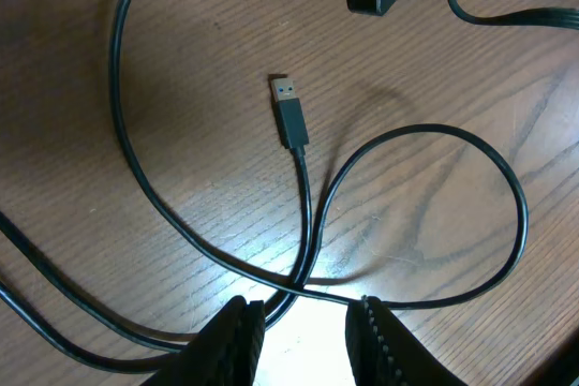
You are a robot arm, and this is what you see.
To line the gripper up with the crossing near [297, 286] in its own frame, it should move 0.005 m left and 0.070 m down.
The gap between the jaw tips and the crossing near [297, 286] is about 0.116 m.
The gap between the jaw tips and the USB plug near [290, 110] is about 0.130 m.
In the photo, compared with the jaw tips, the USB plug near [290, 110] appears higher.
